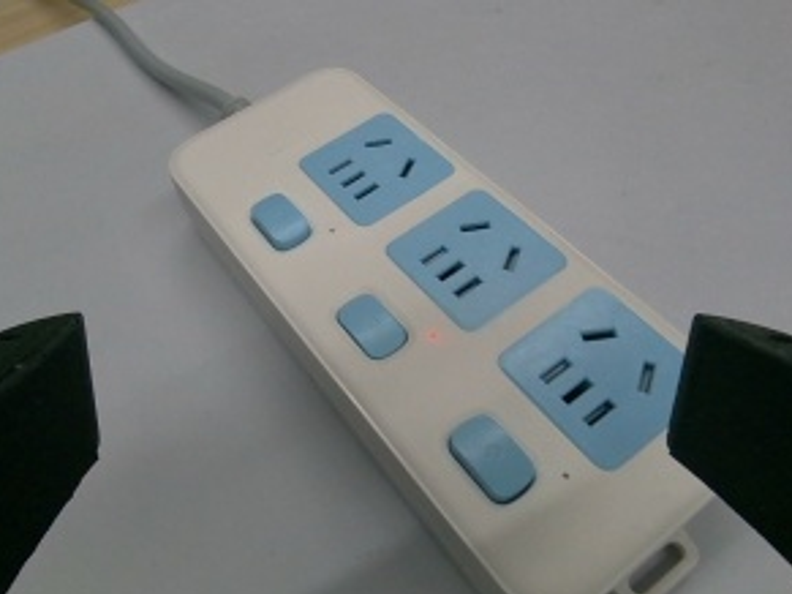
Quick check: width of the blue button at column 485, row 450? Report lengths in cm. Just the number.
1.1
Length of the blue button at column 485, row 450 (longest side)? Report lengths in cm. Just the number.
1.8
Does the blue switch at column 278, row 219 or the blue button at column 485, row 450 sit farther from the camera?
blue switch
